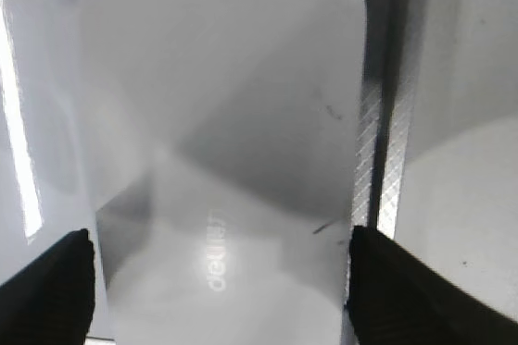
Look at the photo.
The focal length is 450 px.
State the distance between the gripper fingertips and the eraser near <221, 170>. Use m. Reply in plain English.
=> I'd put it at 0.032 m.
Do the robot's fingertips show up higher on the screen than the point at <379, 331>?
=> Yes.
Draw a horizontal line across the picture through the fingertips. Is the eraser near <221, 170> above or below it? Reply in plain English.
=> The eraser near <221, 170> appears above the fingertips in the picture.
